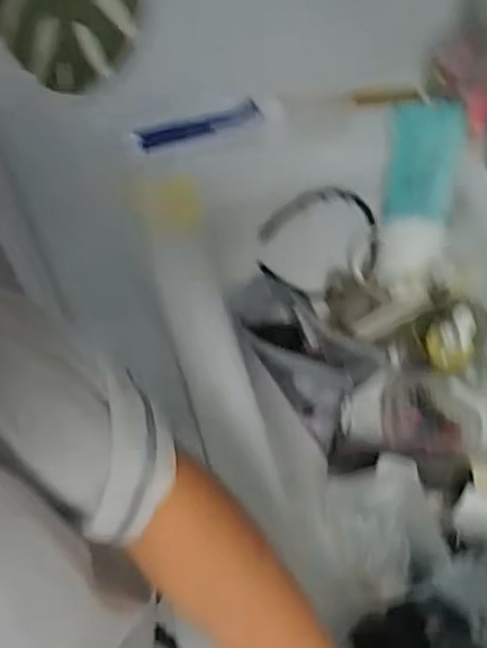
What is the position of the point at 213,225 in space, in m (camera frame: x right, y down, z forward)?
(-0.037, -0.116, 0.777)

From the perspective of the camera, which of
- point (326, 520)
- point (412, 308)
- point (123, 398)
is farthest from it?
point (412, 308)

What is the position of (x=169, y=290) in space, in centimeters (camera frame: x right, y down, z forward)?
(-9.5, -4.2, 81.5)

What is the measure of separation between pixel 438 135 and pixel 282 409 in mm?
369

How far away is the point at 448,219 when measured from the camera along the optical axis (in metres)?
0.77

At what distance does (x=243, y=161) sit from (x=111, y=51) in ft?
0.61

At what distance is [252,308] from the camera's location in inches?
32.20

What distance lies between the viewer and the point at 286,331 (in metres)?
0.82

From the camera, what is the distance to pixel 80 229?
78.6cm

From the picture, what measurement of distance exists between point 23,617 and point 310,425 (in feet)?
1.72

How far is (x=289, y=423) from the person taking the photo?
0.82m

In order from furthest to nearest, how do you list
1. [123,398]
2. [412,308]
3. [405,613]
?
[412,308]
[405,613]
[123,398]

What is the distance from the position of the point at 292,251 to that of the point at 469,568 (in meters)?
0.42

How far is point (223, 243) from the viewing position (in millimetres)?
787

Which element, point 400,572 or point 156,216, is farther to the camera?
point 156,216

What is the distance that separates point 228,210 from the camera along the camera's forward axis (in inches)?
30.46

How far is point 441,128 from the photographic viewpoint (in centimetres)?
76.6

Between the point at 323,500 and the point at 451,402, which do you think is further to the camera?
the point at 451,402

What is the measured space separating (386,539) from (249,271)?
362mm

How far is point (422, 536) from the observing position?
614 millimetres

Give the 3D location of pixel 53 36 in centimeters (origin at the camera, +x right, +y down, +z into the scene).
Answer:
(-19.2, -28.7, 66.5)

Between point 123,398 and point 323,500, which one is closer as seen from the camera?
point 123,398

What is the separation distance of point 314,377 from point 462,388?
0.18 m
